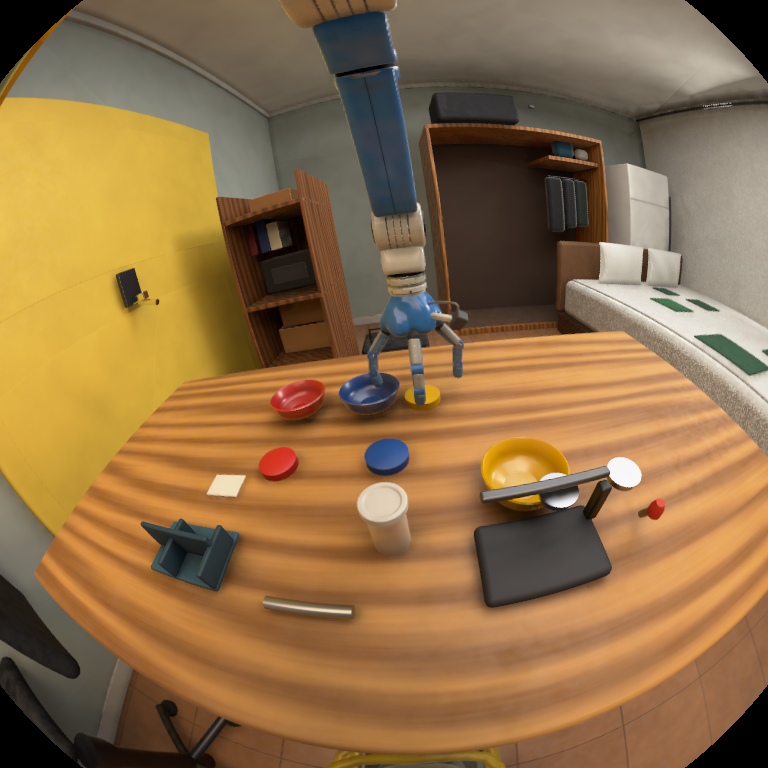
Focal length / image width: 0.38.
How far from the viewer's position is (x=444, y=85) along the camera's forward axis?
183.5 centimetres

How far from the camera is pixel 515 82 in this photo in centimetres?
165.0

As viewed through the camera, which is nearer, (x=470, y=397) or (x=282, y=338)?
(x=470, y=397)

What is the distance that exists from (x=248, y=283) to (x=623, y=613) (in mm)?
1579

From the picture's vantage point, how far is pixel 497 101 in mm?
1431

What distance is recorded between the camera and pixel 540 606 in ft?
0.643

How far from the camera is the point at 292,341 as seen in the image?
1490mm

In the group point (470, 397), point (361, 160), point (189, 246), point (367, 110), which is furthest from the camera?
point (189, 246)

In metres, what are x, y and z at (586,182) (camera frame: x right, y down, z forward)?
(1.986, -1.976, 1.915)

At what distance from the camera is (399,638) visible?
19.9 cm

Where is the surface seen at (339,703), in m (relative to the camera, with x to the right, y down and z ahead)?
(-0.038, 0.276, 0.143)

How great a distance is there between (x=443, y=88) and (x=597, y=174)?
1.754 meters

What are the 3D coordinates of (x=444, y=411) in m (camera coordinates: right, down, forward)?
(0.103, 0.047, 0.494)

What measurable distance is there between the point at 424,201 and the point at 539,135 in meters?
1.355

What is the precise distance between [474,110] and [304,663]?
2.839 metres

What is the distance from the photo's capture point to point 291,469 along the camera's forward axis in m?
0.411

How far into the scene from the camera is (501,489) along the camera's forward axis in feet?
0.783

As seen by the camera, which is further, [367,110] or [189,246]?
[189,246]

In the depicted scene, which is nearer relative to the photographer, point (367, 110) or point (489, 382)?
point (367, 110)

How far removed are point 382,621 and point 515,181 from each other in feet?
11.037

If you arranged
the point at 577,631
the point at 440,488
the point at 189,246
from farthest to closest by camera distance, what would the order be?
the point at 189,246
the point at 440,488
the point at 577,631

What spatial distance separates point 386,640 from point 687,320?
2.279m

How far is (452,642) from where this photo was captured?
0.188 metres
